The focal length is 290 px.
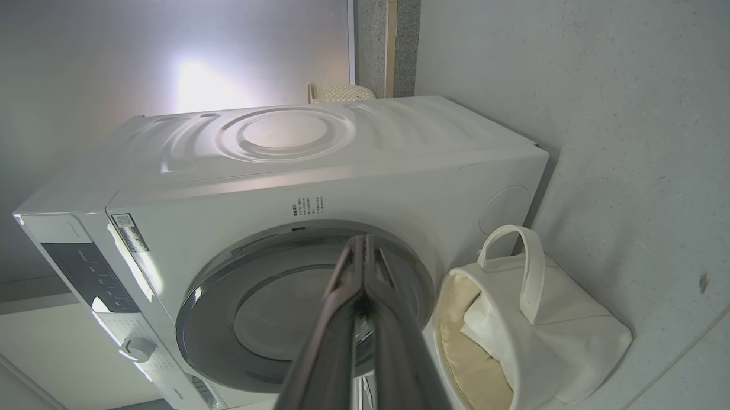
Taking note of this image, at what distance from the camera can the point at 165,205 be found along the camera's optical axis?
1.145ft

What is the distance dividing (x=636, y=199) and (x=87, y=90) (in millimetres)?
1439

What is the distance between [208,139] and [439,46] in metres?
0.603

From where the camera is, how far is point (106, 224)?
0.342 m

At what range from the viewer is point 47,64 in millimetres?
851

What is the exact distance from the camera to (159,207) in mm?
349

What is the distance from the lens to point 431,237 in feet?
1.611

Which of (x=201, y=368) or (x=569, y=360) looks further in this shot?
(x=201, y=368)

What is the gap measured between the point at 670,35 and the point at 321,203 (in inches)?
18.48

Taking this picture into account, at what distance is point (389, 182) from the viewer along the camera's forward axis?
1.362ft

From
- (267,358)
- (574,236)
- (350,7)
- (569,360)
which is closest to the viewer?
(569,360)

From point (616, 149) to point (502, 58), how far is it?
278 mm

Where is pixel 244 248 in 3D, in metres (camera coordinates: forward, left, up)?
(0.403, 0.167, -0.060)

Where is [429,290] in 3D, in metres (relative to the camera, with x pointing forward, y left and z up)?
(0.514, -0.114, -0.151)

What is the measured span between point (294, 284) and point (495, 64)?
1.892 feet

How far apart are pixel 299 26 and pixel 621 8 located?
925 mm

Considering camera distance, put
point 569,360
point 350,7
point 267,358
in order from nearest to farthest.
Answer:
point 569,360 → point 267,358 → point 350,7

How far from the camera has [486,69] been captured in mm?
603

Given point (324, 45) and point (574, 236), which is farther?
point (324, 45)

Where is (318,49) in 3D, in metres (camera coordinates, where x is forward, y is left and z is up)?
(1.039, 0.170, 0.566)

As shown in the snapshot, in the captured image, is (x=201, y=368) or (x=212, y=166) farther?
(x=201, y=368)

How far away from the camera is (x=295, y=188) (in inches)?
15.12

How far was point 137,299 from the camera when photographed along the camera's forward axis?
0.416m
